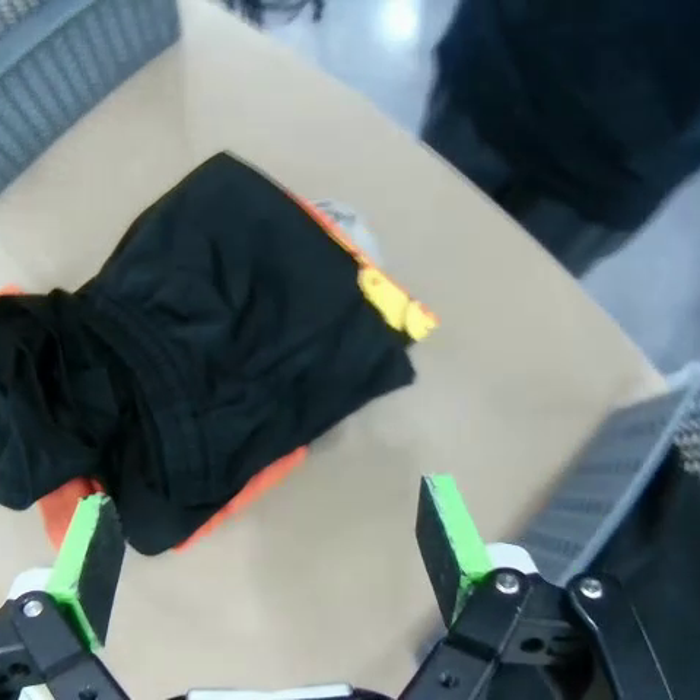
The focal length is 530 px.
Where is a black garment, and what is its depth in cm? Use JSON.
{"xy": [223, 339], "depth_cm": 31.3}
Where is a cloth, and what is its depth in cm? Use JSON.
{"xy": [589, 94], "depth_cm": 39.3}
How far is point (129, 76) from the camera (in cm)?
46.6
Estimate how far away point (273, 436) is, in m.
0.328
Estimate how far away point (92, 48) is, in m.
0.394
